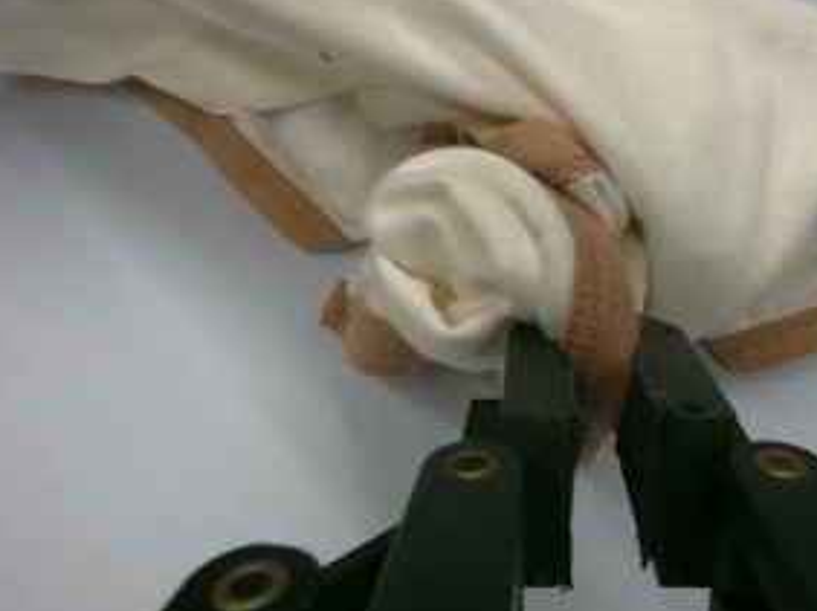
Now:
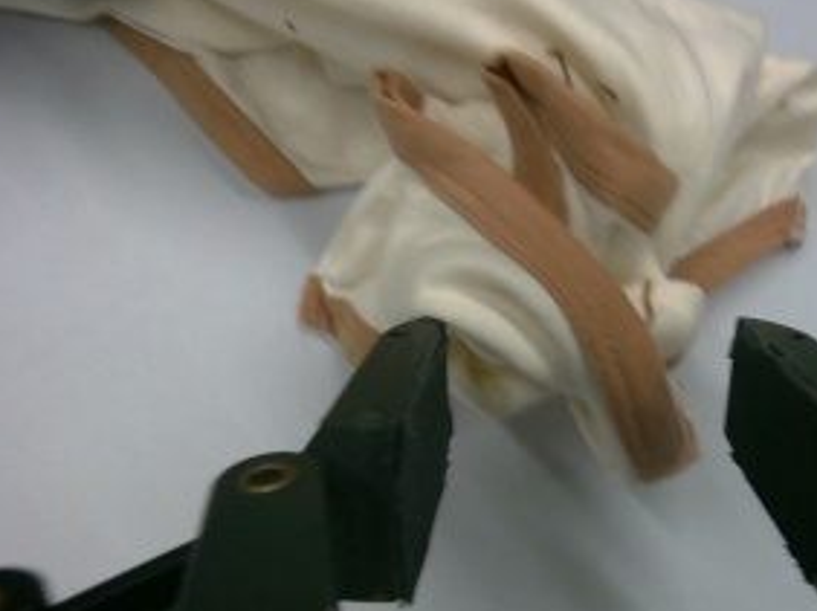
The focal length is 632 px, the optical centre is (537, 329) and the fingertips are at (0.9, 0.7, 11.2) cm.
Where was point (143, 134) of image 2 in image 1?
[175, 199]
